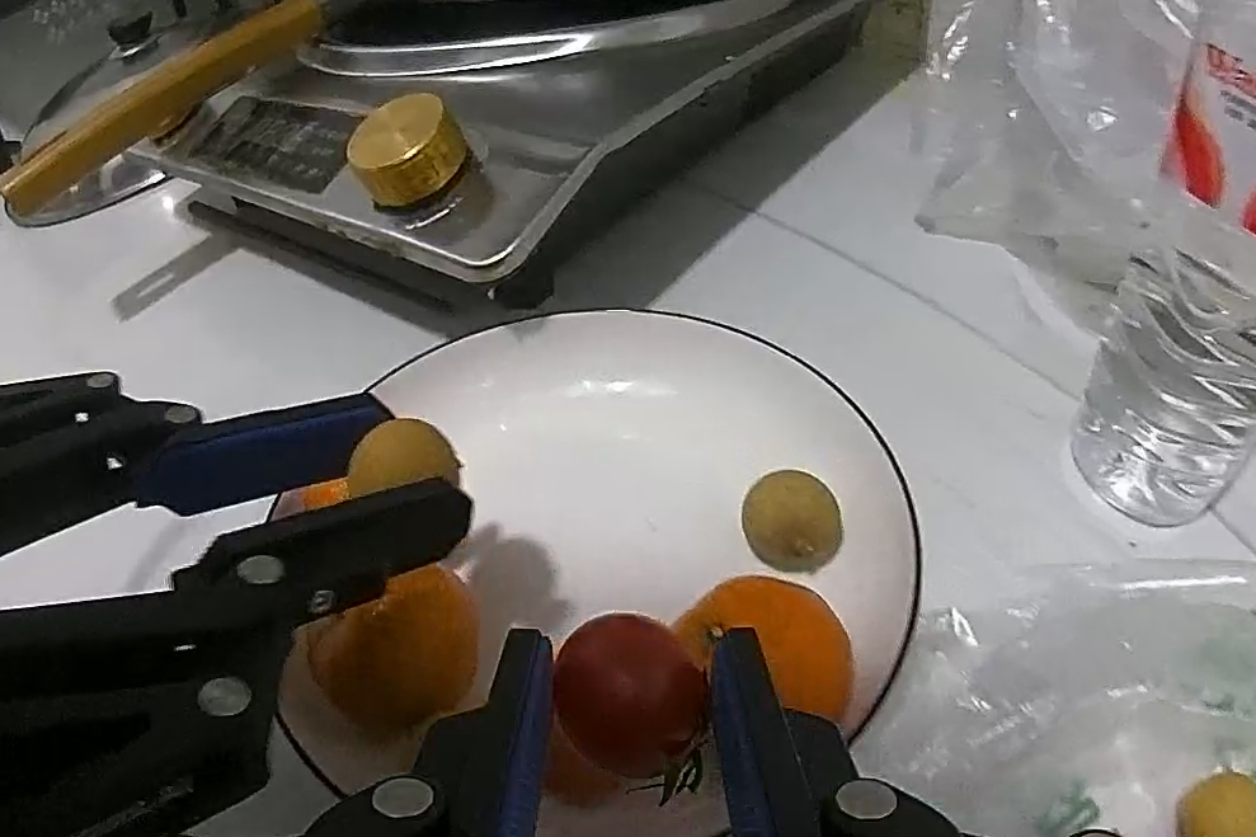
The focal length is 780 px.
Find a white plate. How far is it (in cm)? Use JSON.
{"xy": [615, 442], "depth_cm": 25.1}
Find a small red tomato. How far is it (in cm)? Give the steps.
Location: (629, 689)
Edge pixels: (577, 629), (678, 759)
Apparent size = sqrt((678 - 577)**2 + (759 - 629)**2) = 165 px
Actual size ~ 2.7 cm
Distance from the camera = focal length * actual size / apparent size = 780 * 2.7 / 165 = 12.8 cm
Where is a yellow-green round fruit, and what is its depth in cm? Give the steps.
Location: (791, 522)
Edge pixels: (742, 520), (841, 520)
Apparent size = 841 - 742 = 99 px
Actual size ~ 2.6 cm
Distance from the camera = focal length * actual size / apparent size = 780 * 2.6 / 99 = 20.5 cm
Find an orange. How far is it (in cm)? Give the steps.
Location: (805, 648)
Edge pixels: (701, 600), (852, 675)
Apparent size = sqrt((852 - 701)**2 + (675 - 600)**2) = 169 px
Actual size ~ 3.7 cm
Distance from the camera = focal length * actual size / apparent size = 780 * 3.7 / 169 = 17.1 cm
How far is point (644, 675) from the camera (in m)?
0.118
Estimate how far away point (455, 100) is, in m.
0.287
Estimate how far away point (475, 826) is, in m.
0.076
